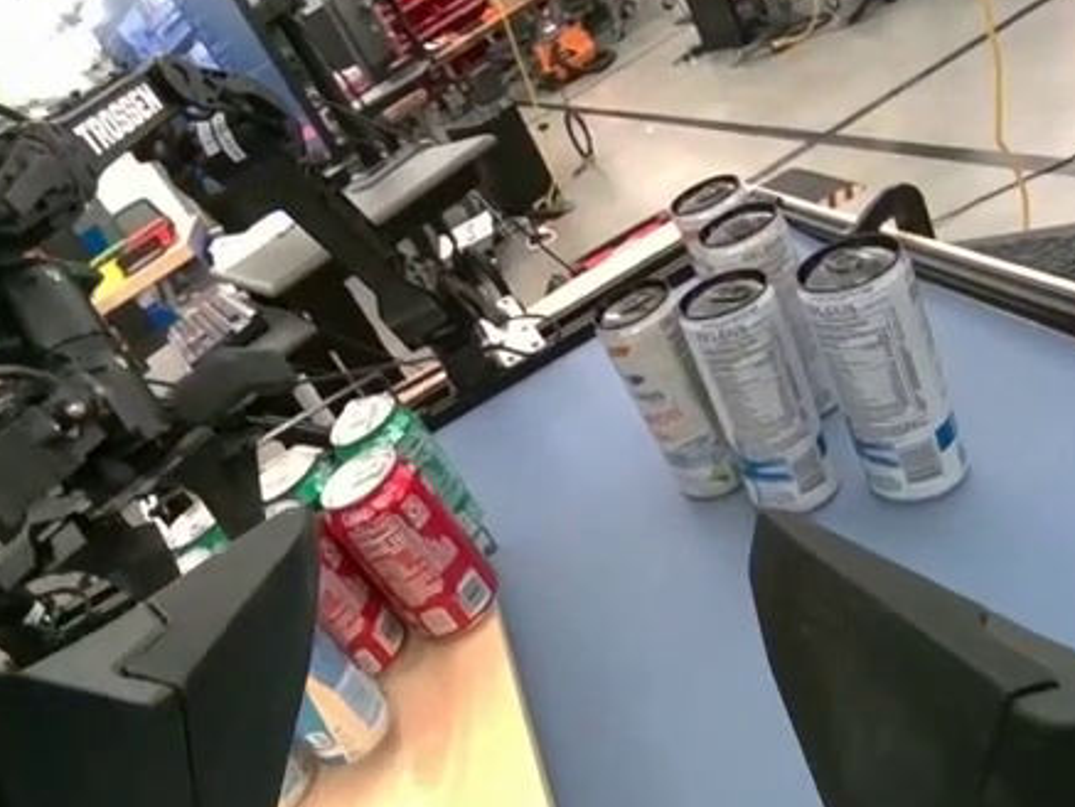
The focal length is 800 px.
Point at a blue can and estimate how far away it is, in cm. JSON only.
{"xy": [345, 714], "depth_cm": 43.9}
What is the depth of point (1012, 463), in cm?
46.1
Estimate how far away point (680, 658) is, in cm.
47.1
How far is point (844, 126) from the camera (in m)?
3.178
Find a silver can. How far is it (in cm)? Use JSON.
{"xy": [640, 321], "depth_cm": 50.1}
